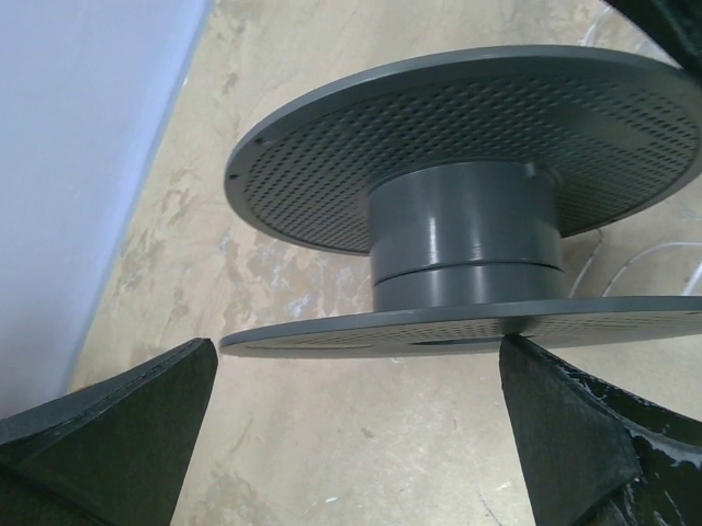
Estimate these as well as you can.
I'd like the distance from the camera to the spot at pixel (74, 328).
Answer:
Approximately 52.1 centimeters.
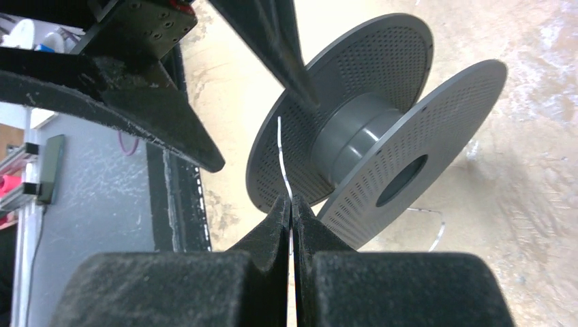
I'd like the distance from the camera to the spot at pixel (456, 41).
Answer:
Approximately 32.3 centimeters.
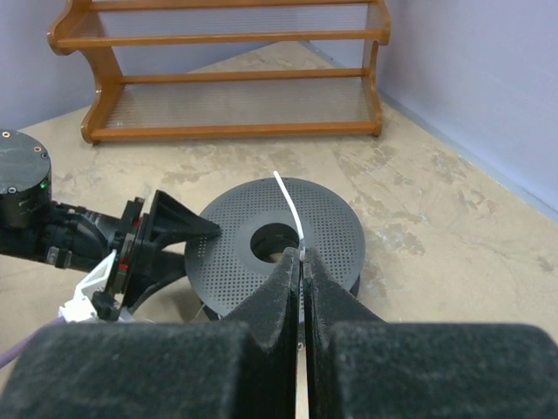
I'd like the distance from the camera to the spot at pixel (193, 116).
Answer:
Approximately 69.5 centimeters.
